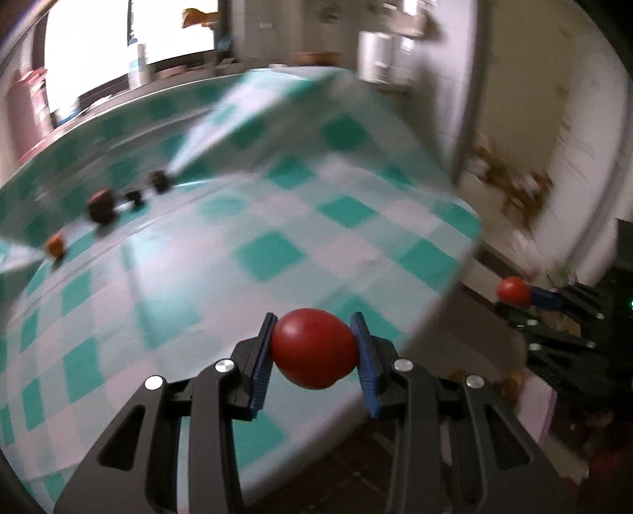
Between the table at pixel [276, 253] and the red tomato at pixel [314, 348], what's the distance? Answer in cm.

15.3 cm

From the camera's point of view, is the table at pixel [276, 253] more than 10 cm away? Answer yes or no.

Yes

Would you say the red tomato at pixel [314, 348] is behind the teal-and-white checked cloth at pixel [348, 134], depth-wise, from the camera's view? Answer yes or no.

No

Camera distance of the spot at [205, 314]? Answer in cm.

18.3 cm

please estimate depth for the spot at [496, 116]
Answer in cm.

160.6 cm

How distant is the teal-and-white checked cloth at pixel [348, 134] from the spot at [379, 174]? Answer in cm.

8.2 cm

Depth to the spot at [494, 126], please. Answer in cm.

169.2 cm

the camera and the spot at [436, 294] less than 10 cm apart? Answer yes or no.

No

